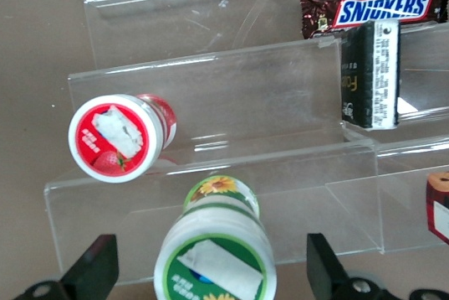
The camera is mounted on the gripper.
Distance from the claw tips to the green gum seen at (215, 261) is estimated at 2 cm.
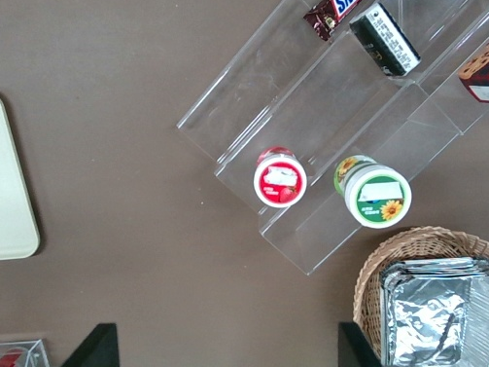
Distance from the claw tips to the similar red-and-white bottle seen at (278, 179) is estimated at 24 cm.
